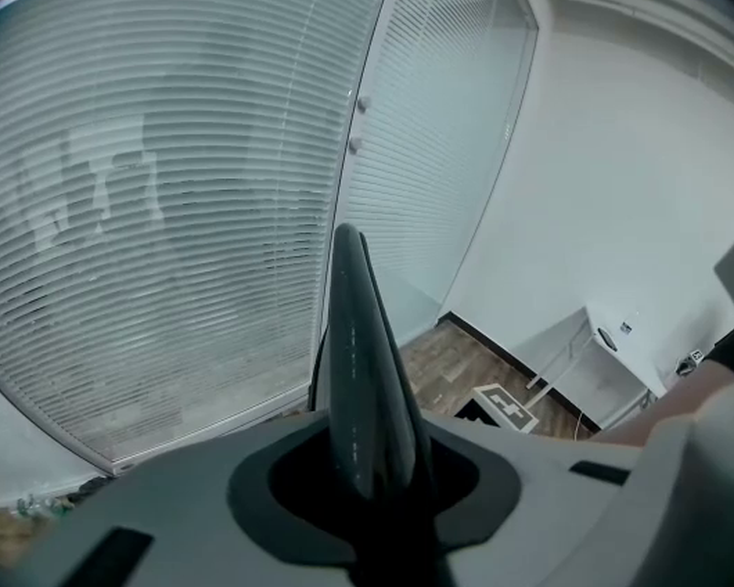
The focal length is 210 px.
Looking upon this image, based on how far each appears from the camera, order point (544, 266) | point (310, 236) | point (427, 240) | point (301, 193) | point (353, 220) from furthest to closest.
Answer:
point (544, 266), point (427, 240), point (353, 220), point (310, 236), point (301, 193)

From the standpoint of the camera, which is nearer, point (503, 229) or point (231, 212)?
point (231, 212)

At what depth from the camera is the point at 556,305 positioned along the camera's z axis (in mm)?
1151

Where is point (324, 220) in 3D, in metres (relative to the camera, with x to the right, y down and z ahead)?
(-0.124, -0.215, 0.598)

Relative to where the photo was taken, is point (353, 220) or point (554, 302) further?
point (554, 302)

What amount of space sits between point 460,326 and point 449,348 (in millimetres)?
350

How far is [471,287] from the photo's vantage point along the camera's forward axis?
1.609 meters

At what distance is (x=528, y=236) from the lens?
118.0cm

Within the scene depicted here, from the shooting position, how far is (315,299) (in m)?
0.740

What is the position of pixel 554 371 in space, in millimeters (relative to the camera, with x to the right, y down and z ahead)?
(1471, 592, 1231)

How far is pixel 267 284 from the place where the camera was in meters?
0.583

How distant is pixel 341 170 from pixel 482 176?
3.059 ft

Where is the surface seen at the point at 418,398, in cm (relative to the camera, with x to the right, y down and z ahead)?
(30.6, 61.6, 112.3)

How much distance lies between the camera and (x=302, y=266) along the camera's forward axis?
63.4 cm

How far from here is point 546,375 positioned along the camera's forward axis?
1.287m

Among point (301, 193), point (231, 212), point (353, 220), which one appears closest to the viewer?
point (231, 212)

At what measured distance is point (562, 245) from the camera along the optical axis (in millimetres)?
1049

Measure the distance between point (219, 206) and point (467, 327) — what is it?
6.221 feet

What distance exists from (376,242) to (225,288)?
529 mm

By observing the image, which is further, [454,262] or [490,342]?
[490,342]

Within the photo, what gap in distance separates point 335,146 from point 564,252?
1478 mm

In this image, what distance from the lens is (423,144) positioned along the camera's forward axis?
2.145ft

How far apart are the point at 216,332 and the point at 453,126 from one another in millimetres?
1118
